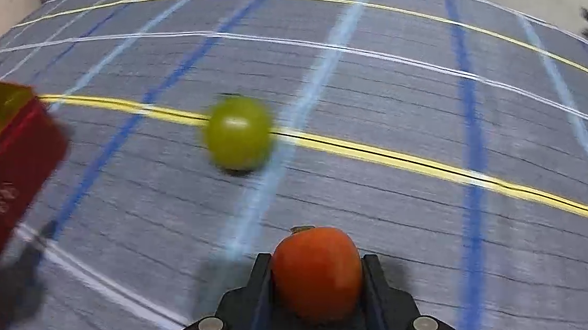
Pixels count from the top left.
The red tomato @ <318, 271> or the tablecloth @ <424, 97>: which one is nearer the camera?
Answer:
The red tomato
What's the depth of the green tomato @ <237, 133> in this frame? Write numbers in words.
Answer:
Fourteen centimetres
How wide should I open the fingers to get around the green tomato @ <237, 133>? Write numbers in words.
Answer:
Three centimetres
